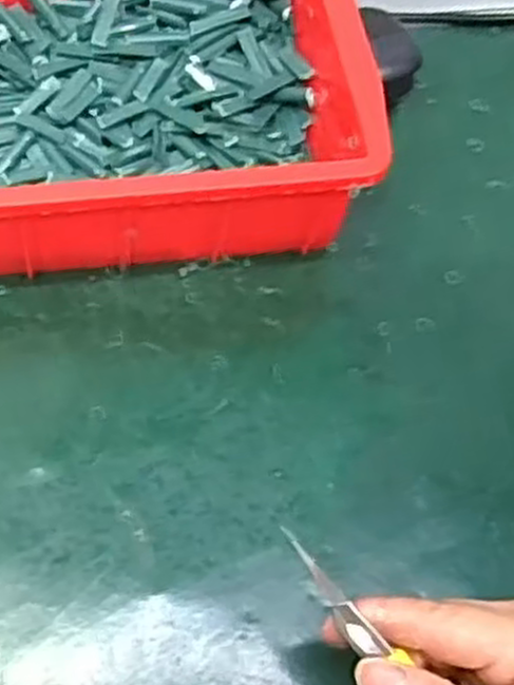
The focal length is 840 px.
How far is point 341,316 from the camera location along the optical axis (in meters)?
0.44

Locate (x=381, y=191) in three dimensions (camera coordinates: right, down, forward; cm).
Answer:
(6.6, -8.2, 47.6)

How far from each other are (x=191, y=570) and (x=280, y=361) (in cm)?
11.3

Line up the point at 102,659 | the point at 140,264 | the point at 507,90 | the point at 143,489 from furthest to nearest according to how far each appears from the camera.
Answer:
the point at 507,90 → the point at 140,264 → the point at 143,489 → the point at 102,659

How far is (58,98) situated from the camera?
1.444 feet

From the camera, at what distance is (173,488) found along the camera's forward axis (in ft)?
1.24

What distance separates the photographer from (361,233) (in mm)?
463

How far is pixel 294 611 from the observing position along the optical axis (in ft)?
1.18

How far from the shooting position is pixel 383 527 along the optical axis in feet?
1.27

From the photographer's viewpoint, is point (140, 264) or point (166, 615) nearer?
point (166, 615)

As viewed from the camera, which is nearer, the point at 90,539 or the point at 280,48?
the point at 90,539

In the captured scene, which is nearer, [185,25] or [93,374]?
[93,374]

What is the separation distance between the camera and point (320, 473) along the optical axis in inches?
15.45

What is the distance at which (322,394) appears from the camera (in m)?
0.41

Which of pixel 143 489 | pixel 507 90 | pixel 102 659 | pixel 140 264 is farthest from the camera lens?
pixel 507 90

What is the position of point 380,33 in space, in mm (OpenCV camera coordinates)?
(67, -173, 495)

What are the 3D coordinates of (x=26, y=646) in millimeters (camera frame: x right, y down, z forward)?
(-96, 127, 335)

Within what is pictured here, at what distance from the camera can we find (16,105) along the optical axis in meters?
0.44

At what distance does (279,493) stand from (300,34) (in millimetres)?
251

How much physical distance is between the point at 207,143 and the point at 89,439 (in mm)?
173

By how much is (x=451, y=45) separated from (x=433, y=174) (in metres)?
0.10

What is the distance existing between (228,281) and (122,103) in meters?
0.11

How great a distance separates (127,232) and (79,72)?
0.11 m
